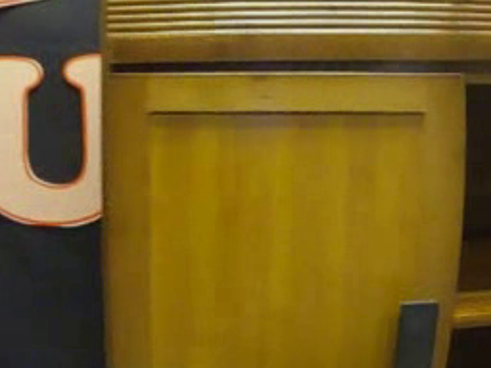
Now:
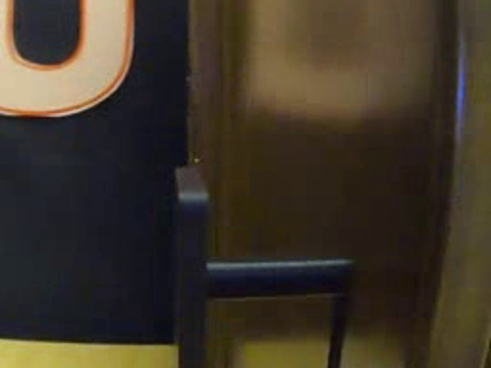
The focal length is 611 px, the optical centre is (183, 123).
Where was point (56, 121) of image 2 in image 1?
[67, 230]
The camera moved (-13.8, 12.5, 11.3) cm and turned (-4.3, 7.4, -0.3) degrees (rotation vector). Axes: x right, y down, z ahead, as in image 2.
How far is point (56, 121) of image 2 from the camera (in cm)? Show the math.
In image 1: (67, 230)
Lens distortion: too large to triangulate
Estimated depth ≈ 88.3 cm
